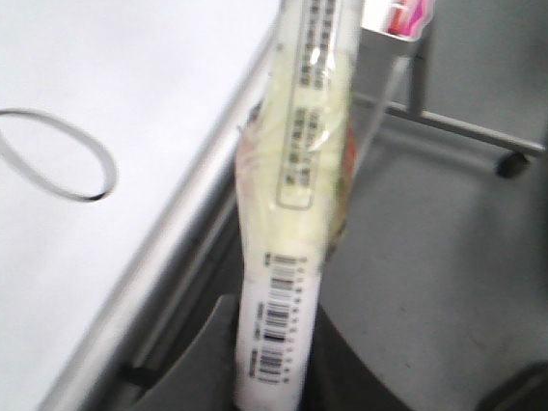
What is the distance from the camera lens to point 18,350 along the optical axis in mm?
239

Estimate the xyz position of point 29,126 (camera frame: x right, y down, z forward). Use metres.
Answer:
(-0.121, -0.039, 0.236)

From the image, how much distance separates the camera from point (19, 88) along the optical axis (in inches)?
9.14

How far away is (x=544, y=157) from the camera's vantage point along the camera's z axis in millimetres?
1149

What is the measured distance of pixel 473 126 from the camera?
1187 millimetres

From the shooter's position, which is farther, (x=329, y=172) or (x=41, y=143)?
(x=41, y=143)

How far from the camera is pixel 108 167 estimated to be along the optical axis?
262 millimetres

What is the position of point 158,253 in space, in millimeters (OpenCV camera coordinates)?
(-68, 28, 281)

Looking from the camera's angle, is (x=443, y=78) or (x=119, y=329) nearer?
(x=119, y=329)

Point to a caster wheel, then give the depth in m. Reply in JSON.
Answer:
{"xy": [509, 160], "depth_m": 1.149}

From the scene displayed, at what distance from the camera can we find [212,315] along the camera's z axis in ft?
0.330

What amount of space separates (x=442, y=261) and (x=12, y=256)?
98.6cm

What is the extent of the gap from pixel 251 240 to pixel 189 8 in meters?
0.244

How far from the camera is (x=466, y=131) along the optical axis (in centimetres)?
119.4

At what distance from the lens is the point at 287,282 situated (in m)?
0.083

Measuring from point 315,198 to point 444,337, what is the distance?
3.348 feet

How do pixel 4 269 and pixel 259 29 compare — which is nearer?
pixel 4 269

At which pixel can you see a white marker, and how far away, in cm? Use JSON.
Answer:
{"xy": [292, 225], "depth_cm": 8.1}

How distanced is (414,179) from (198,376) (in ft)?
3.825
